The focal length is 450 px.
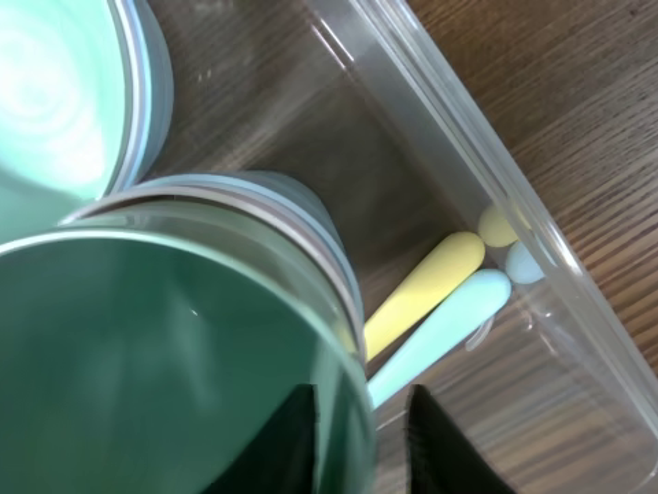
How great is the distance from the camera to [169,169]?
189 millimetres

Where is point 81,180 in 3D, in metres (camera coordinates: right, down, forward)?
(-0.093, -0.025, 0.175)

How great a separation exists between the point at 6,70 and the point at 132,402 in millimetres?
131

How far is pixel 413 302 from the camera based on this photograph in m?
0.185

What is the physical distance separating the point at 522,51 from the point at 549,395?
16.0 centimetres

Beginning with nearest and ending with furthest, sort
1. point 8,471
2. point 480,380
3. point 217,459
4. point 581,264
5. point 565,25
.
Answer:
point 8,471
point 217,459
point 565,25
point 581,264
point 480,380

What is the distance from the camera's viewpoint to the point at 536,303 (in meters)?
0.196

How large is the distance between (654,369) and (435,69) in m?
0.177

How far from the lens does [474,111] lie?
0.172 metres

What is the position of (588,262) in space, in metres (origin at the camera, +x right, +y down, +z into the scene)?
(0.115, 0.007, 0.188)

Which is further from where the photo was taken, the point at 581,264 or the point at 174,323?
the point at 581,264

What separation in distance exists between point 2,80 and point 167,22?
63 millimetres

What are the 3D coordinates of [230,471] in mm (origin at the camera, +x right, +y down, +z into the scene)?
(-13, 30, 61)

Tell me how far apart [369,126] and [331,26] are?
3.9 centimetres

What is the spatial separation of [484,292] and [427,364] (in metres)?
0.044

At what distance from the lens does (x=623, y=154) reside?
172 millimetres

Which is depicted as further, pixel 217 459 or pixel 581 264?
pixel 581 264

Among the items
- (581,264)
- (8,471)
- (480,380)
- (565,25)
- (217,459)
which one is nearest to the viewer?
(8,471)

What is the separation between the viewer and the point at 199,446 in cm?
12.6

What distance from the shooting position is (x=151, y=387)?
0.420 feet

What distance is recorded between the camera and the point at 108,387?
0.117m

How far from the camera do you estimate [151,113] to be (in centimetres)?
16.0

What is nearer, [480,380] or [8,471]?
[8,471]

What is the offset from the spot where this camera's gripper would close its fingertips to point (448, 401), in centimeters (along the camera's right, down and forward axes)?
(5.3, 4.3, 12.1)

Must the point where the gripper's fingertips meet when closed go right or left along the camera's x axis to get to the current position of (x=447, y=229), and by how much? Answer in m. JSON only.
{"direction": "right", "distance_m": 0.044}

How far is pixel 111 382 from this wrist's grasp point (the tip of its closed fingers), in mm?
67

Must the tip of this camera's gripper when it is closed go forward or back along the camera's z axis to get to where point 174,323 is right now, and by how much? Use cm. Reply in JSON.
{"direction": "forward", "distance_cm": 4.8}
